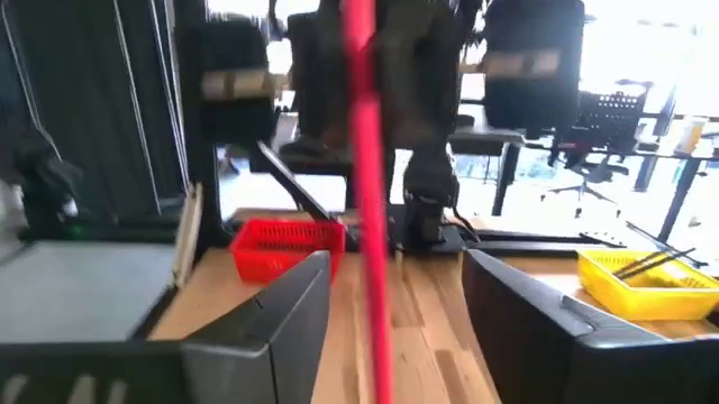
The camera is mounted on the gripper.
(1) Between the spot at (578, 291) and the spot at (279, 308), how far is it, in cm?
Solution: 59 cm
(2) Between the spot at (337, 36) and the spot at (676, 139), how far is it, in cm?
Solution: 304 cm
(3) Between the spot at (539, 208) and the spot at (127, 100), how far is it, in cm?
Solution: 339 cm
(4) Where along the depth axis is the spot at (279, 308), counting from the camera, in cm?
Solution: 7 cm
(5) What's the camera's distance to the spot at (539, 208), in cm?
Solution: 329 cm
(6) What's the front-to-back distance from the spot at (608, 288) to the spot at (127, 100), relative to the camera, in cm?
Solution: 196 cm
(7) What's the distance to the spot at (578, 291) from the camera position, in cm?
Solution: 54 cm
